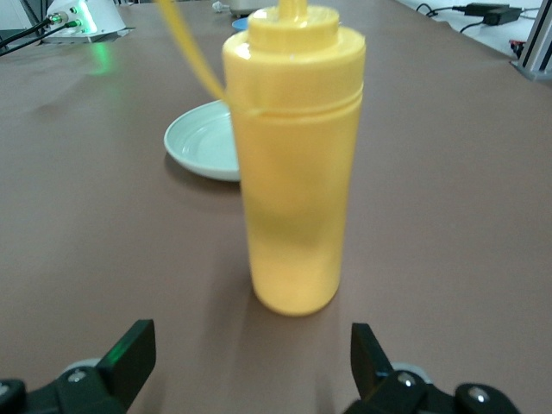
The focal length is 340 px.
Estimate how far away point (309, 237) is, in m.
0.180
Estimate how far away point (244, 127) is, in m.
0.143
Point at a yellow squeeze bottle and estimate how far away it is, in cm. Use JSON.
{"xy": [294, 68], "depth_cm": 12.4}
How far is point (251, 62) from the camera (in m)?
0.125
